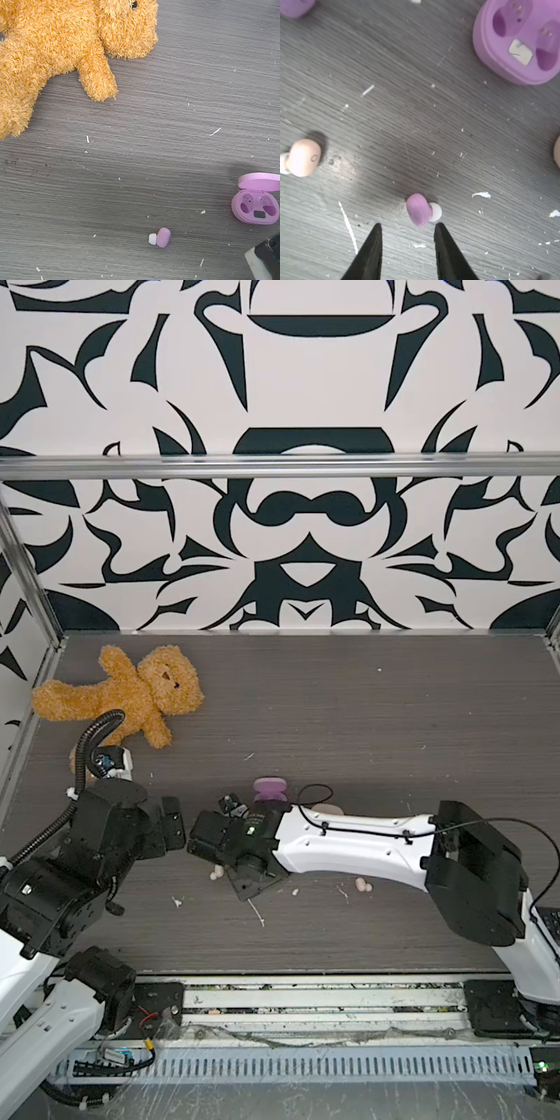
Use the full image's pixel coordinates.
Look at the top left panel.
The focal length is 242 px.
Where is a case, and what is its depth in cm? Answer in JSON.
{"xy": [257, 201], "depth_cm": 31.1}
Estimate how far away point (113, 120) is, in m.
0.349
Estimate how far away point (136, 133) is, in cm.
34.6
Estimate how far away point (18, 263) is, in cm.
27.0
